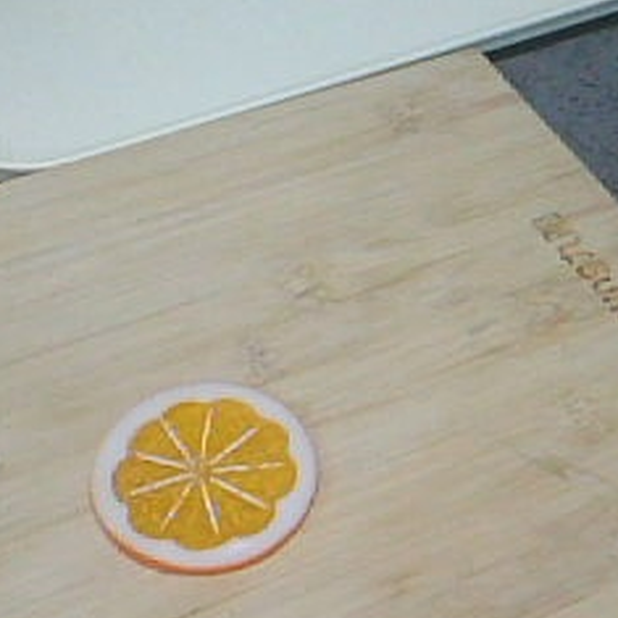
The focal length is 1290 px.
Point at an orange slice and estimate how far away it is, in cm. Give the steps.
Location: (203, 485)
Edge pixels: (93, 478), (316, 478)
Size in pixels = 316 − 93 = 223 px
Physical size ≈ 5.6 cm
Depth = focal length × physical size ÷ size in pixels = 1290 × 5.6 ÷ 223 = 32.4 cm
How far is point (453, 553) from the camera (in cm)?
31.9
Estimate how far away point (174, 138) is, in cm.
41.8
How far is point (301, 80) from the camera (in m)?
0.459
